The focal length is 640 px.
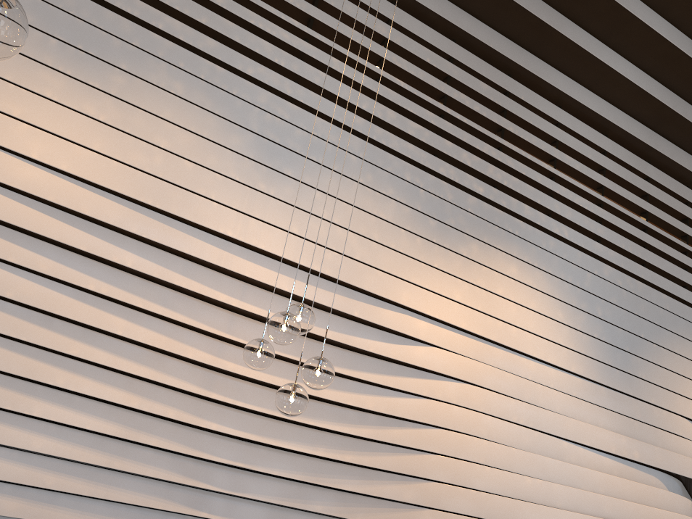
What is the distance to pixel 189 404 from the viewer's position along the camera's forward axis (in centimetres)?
389

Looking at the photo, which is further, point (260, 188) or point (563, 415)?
point (563, 415)

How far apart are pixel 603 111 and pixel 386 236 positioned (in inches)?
107

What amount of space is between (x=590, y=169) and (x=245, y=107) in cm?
324

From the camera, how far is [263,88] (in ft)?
14.1

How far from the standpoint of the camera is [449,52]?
17.3 feet

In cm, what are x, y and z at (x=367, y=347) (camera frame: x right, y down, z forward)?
(14, 59, 424)

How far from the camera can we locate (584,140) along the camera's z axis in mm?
5923

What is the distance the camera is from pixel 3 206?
3.30 metres

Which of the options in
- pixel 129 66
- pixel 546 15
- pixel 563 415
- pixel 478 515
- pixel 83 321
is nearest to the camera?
pixel 83 321

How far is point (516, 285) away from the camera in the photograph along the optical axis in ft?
16.2

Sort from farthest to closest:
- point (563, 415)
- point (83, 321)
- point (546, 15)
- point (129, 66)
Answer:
point (546, 15)
point (563, 415)
point (129, 66)
point (83, 321)

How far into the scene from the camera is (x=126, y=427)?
12.1 feet

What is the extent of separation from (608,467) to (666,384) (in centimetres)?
110

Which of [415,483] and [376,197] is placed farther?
[376,197]

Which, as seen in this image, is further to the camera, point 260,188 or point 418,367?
point 418,367

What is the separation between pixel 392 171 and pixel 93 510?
9.64 feet

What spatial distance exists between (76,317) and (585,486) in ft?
12.1

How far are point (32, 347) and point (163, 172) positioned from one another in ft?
3.99

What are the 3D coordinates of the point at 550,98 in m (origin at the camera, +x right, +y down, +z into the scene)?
(1.77, -1.38, 5.79)

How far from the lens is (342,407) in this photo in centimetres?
426

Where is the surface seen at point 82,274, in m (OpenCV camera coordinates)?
(-1.45, 0.08, 3.49)

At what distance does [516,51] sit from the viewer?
216 inches
